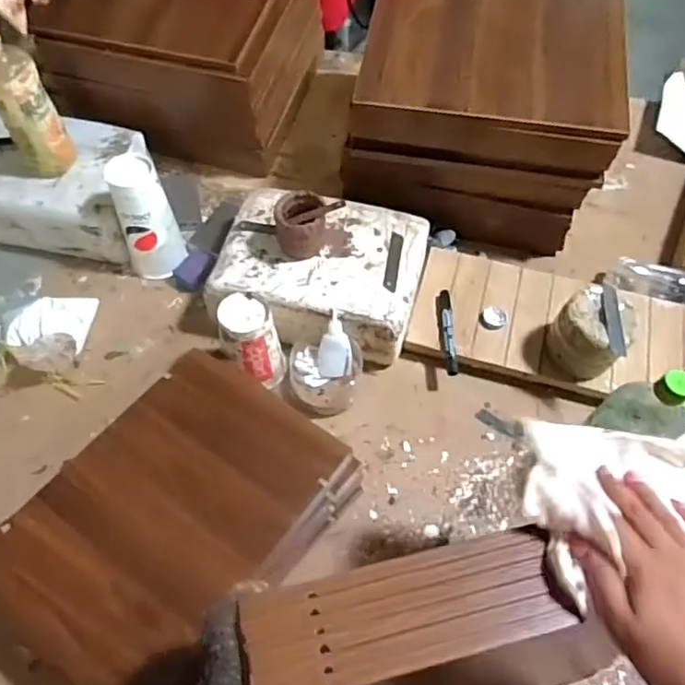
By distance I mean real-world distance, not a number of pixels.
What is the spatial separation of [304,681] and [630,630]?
210 millimetres

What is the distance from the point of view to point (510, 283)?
0.844 meters

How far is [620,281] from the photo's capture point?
87.7 cm

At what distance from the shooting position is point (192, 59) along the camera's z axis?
0.822 metres

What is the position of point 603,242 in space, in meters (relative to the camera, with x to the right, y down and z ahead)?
(0.396, -0.152, 0.923)

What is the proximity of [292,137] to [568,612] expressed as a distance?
0.860 m

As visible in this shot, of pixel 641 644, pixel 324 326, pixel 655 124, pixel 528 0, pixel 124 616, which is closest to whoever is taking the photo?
pixel 641 644

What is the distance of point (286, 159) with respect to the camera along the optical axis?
40.38 inches

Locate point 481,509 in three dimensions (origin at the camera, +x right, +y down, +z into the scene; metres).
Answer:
(0.162, 0.195, 0.694)

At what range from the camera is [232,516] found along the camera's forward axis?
23.67 inches

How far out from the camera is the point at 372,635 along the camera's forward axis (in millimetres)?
403

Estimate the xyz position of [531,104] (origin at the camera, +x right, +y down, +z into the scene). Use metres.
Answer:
(0.229, -0.289, 0.742)

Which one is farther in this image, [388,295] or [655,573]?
[388,295]

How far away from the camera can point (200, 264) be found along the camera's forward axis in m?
0.855

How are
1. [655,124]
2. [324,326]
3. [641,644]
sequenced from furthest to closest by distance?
[655,124] > [324,326] > [641,644]

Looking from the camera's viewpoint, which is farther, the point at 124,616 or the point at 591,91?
the point at 591,91

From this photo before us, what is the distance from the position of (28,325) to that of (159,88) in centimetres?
43.0

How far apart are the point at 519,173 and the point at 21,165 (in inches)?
27.22

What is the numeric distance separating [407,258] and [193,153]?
1.454 feet

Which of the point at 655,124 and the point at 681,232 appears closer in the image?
the point at 681,232

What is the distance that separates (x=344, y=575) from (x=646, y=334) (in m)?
0.578

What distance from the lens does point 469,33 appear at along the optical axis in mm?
802

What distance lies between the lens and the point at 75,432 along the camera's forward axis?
0.726 m
